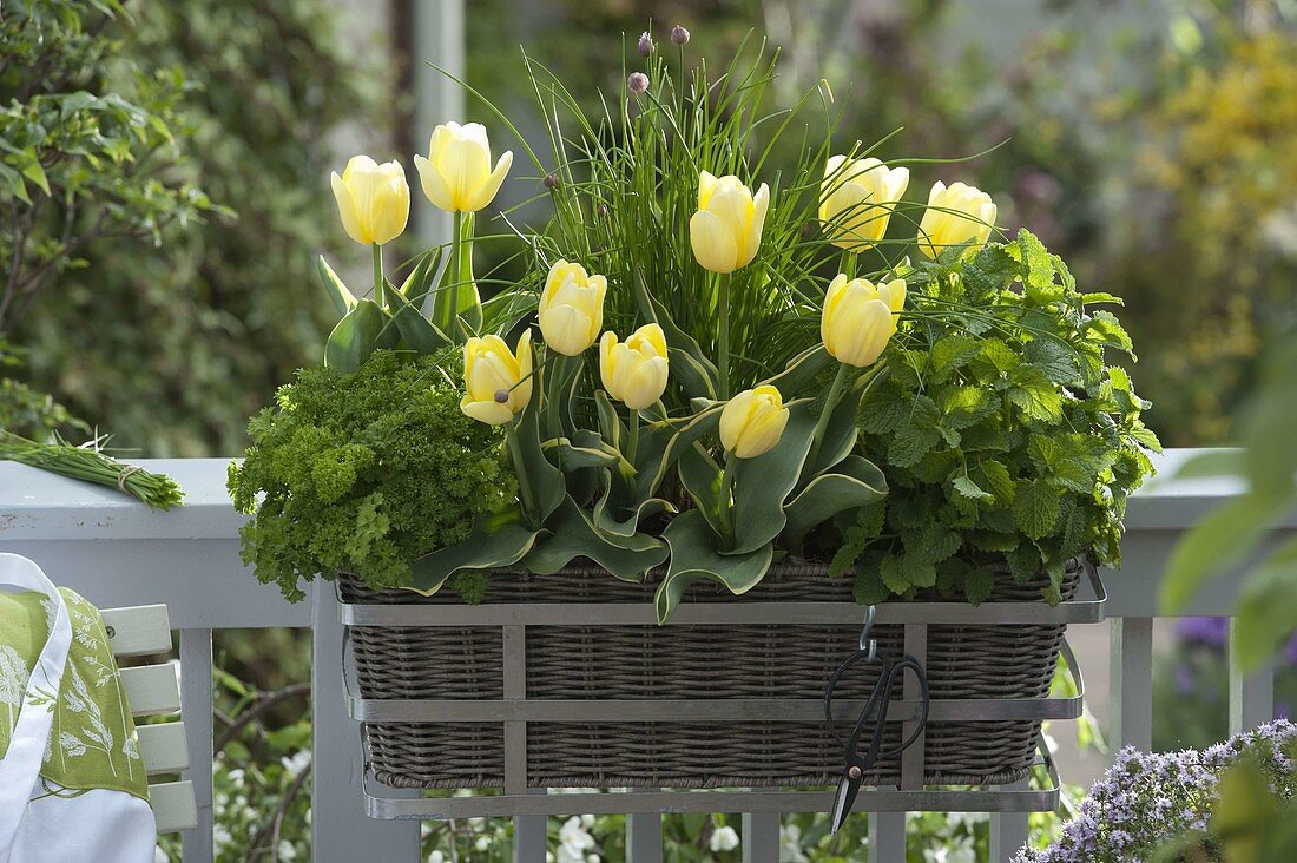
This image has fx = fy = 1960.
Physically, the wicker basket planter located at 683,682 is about 0.56 metres in length.
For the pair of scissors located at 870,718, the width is 0.08 metres.
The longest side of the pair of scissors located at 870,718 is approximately 0.17 metres.
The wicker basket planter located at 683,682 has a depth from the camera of 1.52 metres.
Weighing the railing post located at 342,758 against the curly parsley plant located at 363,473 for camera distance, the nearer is the curly parsley plant.
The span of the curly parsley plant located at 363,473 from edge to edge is 0.20 metres.
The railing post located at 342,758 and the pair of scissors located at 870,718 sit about 0.54 metres from each other.
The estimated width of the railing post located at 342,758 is 0.10 metres.
